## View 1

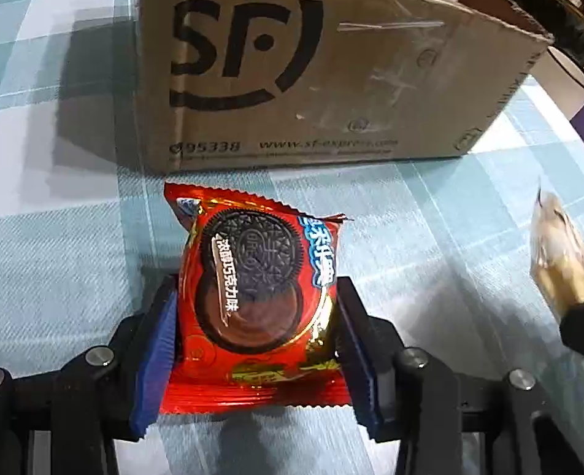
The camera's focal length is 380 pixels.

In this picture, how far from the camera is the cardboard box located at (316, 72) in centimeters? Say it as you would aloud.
thirteen centimetres

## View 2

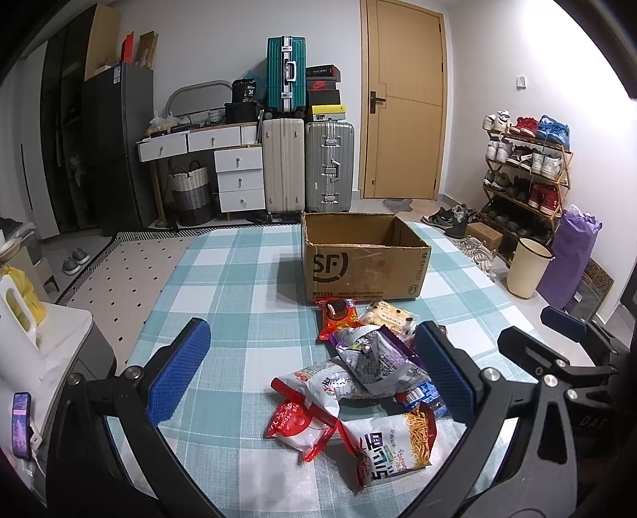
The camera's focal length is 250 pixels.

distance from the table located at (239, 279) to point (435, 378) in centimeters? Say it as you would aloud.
forty-three centimetres

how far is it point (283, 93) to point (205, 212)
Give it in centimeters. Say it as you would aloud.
one hundred nine centimetres

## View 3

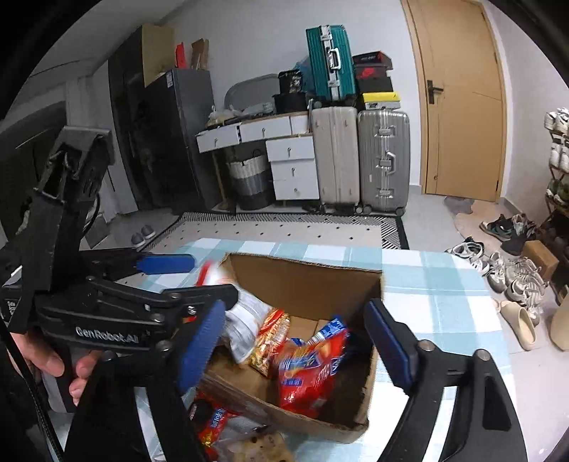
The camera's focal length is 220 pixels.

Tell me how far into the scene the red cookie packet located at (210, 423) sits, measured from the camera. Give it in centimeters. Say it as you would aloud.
fifteen centimetres

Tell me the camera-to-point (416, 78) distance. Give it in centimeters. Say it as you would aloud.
one hundred nineteen centimetres

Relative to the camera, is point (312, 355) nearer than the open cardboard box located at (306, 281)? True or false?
true

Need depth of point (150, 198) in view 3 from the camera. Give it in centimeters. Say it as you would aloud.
two hundred twenty-three centimetres

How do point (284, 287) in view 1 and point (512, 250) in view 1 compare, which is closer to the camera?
point (284, 287) in view 1

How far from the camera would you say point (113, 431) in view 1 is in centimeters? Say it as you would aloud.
six centimetres

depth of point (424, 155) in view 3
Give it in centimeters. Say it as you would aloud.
one hundred fifty-seven centimetres

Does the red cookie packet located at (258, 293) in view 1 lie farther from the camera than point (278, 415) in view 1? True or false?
false

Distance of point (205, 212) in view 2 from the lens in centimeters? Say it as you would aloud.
one hundred eighty-two centimetres

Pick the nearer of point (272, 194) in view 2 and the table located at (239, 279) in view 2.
the table located at (239, 279) in view 2

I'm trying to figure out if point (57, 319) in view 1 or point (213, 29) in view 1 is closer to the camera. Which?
point (213, 29) in view 1

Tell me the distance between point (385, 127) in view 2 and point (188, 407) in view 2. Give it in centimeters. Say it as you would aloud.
two hundred forty-four centimetres

